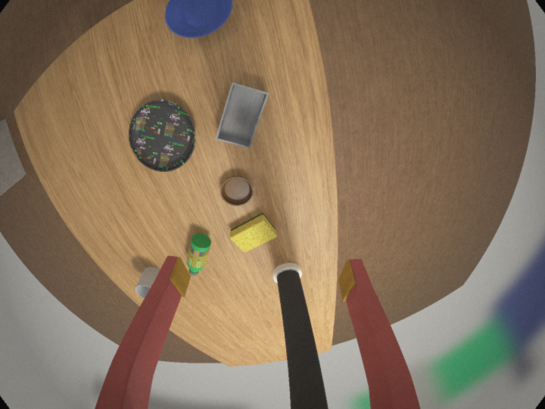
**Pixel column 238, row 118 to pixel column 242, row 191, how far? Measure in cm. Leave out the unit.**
15.9

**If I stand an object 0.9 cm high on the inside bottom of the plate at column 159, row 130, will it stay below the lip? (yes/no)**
Yes

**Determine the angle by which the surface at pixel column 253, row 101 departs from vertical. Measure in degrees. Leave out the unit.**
90

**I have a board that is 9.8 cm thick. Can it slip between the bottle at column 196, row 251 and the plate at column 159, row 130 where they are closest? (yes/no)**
Yes

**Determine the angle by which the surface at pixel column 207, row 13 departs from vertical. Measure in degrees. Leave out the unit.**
90

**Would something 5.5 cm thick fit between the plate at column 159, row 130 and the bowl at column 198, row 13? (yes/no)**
Yes

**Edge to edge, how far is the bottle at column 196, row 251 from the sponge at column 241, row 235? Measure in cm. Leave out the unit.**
5.3

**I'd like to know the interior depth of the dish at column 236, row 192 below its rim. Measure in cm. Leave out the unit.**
1.3

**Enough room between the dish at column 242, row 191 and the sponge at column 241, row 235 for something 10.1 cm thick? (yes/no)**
No

